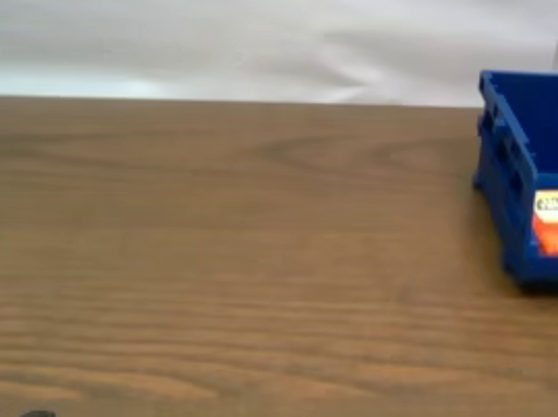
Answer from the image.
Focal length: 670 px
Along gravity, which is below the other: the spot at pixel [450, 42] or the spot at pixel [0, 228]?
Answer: the spot at pixel [0, 228]
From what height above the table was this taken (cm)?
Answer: approx. 25.1 centimetres
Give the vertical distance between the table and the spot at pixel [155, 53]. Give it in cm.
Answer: approx. 4.3 centimetres
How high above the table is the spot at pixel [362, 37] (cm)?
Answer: approx. 6.2 centimetres
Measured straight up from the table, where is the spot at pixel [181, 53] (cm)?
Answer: approx. 4.3 centimetres
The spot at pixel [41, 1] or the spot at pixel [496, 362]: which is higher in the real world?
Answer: the spot at pixel [41, 1]
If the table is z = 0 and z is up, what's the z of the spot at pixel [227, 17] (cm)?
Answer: approx. 7.7 centimetres
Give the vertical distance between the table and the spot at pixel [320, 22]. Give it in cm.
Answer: approx. 7.5 centimetres
